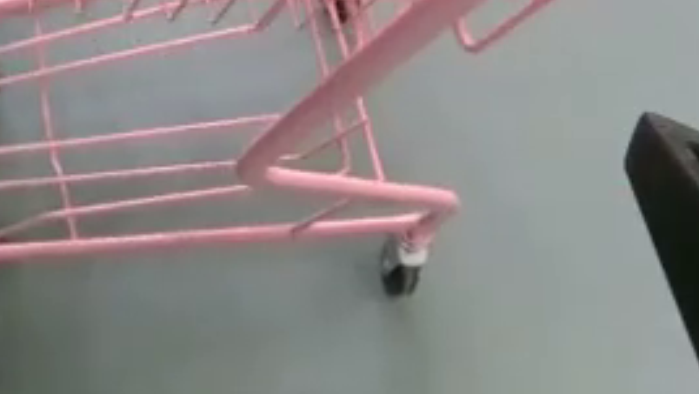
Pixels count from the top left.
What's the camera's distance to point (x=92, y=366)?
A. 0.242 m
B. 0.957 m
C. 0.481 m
B
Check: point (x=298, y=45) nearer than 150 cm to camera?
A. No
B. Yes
B
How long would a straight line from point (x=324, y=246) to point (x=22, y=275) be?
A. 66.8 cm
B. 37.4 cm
B
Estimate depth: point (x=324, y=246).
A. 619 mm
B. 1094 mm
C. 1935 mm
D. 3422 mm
B
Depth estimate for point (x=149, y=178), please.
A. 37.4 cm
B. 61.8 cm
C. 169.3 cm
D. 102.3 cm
D
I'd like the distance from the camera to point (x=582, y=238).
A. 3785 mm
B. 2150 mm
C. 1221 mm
C
